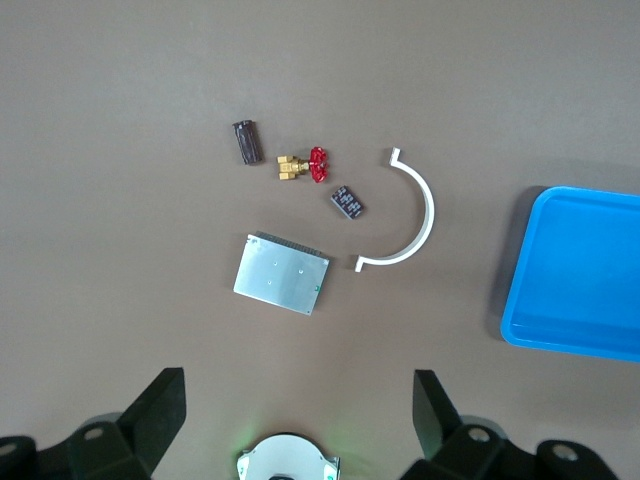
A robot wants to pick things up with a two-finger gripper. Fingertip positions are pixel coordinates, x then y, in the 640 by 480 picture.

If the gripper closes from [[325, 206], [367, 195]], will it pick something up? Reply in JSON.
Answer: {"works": true}

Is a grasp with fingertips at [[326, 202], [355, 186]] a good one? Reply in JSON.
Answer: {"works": true}

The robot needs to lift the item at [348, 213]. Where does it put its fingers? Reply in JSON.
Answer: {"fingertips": [[335, 212], [359, 191]]}

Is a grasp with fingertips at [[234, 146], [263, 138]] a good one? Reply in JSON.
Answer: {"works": true}

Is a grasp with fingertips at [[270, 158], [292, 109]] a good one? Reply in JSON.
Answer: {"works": false, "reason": "misses"}

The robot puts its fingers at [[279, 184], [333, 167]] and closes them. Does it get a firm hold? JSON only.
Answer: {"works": true}

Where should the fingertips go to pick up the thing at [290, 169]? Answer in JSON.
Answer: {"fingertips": [[302, 150], [303, 181]]}

